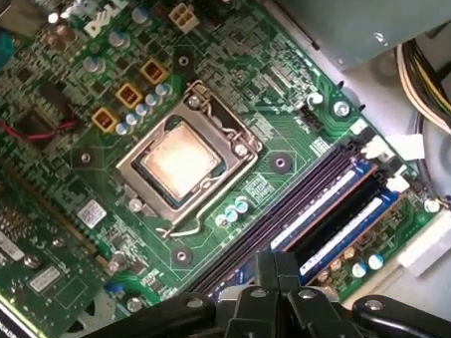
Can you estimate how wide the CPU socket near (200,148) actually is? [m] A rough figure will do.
0.05
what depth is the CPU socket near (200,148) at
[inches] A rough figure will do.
8
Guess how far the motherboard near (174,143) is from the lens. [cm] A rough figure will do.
21
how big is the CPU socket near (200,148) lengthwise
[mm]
68
